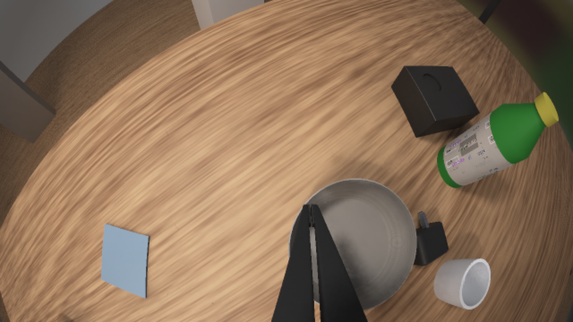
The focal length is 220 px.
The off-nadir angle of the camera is 20 degrees.
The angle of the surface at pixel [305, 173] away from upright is 90 degrees.
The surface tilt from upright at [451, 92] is 90 degrees.
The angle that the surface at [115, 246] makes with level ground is 0 degrees.
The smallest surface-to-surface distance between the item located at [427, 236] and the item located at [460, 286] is 2.5 centimeters.
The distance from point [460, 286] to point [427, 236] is 7.2 centimeters.
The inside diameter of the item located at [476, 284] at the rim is 5.1 centimeters.
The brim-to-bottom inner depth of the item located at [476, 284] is 4.1 centimeters.
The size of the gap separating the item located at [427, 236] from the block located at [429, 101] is 9.9 centimeters.
